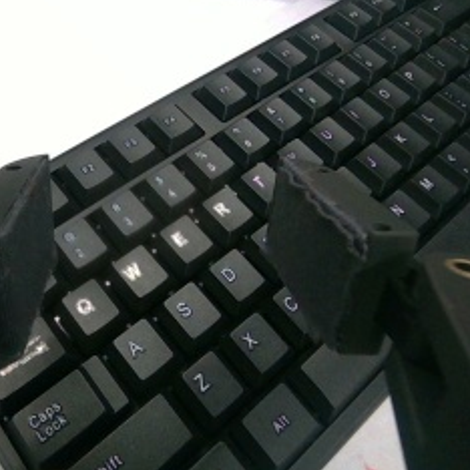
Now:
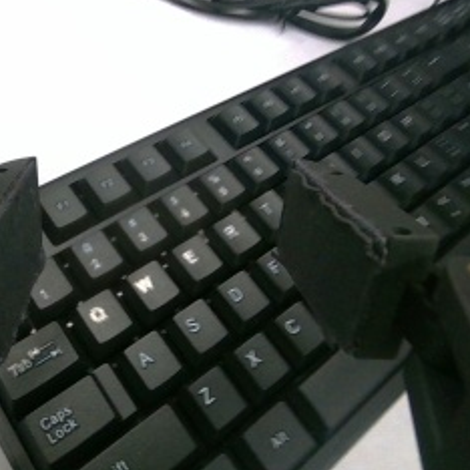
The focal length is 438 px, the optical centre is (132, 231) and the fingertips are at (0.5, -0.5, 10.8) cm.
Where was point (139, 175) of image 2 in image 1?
[122, 157]
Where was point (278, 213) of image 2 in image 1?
[270, 188]
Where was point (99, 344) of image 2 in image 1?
[87, 336]
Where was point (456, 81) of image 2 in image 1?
[463, 27]
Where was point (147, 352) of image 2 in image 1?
[137, 341]
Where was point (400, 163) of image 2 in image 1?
[401, 123]
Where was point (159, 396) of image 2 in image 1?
[151, 386]
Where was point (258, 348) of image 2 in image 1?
[254, 329]
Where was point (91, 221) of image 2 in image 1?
[74, 210]
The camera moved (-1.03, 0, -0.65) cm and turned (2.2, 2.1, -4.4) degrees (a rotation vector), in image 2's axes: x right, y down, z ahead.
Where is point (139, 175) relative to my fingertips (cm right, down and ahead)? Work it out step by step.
Same point in image 1: (122, 157)
Lens distortion: small
Without the rotation = (122, 157) rotated by (-2.2, -2.1, 4.4) degrees = (111, 173)
Shift in x = 111 - 139 = -28 px
Pixels from centre = 111 - 132 = -21 px
Depth = (focal length * move right - pixels from centre * move ahead) / shift = (438 * (-1.03) - (-21) * (-0.65)) / (-28) = (-451.14 - 13.65) / (-28) = -464.79 / (-28) = 16.6 cm
Right of the camera = (x - centre x) * depth / focal length = (139 - 132) * 16.6 / 438 = 0.3 cm
Down from the camera = (y - centre y) * depth / focal length = (175 - 231) * 16.6 / 438 = -2.1 cm
Offset = (right, down, depth) - fingertips = (0.3, -2.1, 16.6) - (0.5, -0.5, 10.8) = (-0.2, -1.6, 5.8) cm
If I closed now, would that point be between the fingertips? no
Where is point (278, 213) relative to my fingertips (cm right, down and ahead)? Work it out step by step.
Same point in image 1: (270, 188)
Lens distortion: small
Without the rotation = (270, 188) rotated by (-2.2, -2.1, 4.4) degrees = (254, 215)
Shift in x = 254 - 278 = -24 px
Pixels from centre = 254 - 132 = 122 px
Depth = (focal length * move right - pixels from centre * move ahead) / shift = (438 * (-1.03) - 122 * (-0.65)) / (-24) = (-451.14 - (-79.3)) / (-24) = -371.84 / (-24) = 15.5 cm
Right of the camera = (x - centre x) * depth / focal length = (278 - 132) * 15.5 / 438 = 5.2 cm
Down from the camera = (y - centre y) * depth / focal length = (213 - 231) * 15.5 / 438 = -0.6 cm
Offset = (right, down, depth) - fingertips = (5.2, -0.6, 15.5) - (0.5, -0.5, 10.8) = (4.7, -0.1, 4.7) cm
If I closed now, would that point be between the fingertips? no
